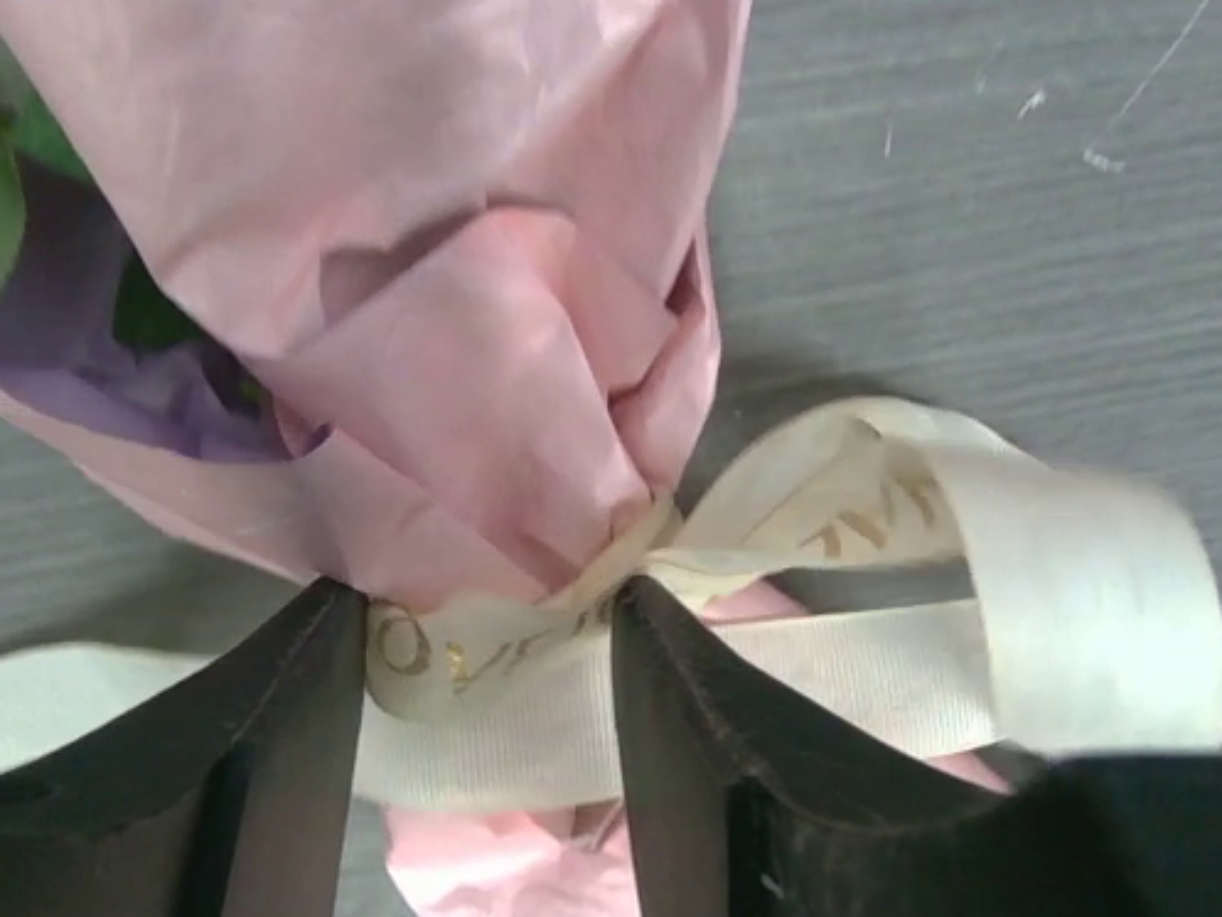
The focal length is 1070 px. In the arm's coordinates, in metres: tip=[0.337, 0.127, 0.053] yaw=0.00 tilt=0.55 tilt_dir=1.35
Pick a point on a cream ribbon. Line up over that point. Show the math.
Cream ribbon: pixel (1070, 665)
Going straight down, the gripper lands at: (481, 599)
Offset right in the image ≈ 0.080 m
Offset up in the image ≈ -0.008 m
Image right, in the arm's axes = (cos(yaw), sin(yaw)) = (cos(0.00), sin(0.00)) = (1.000, 0.000)
Image up, in the arm's axes = (-sin(yaw), cos(yaw)) = (0.000, 1.000)
Move = offset right × image right + offset up × image up = 0.080 × (1.000, 0.000) + (-0.008) × (0.000, 1.000) = (0.080, -0.008) m
New position = tip + move = (0.337, 0.127) + (0.080, -0.008) = (0.417, 0.119) m
Distance to move = √(0.080² + (-0.008)²) = 0.080 m
Lined up already (within 0.02 m)? 0.080 ≥ 0.02, so no
